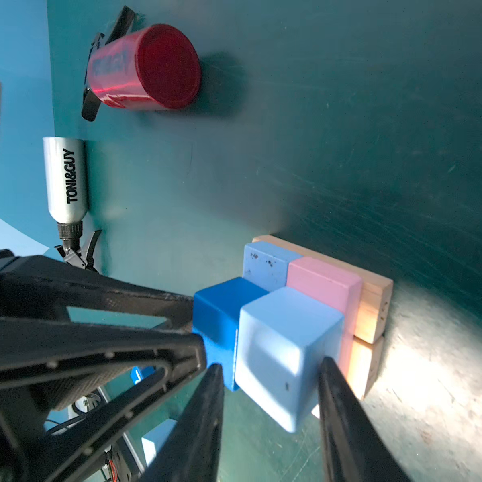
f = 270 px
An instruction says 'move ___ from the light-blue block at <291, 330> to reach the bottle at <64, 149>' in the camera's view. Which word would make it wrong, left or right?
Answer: right
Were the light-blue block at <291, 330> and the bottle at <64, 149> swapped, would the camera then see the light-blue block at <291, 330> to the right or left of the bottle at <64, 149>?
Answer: left
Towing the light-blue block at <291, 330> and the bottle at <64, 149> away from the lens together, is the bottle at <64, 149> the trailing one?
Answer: no
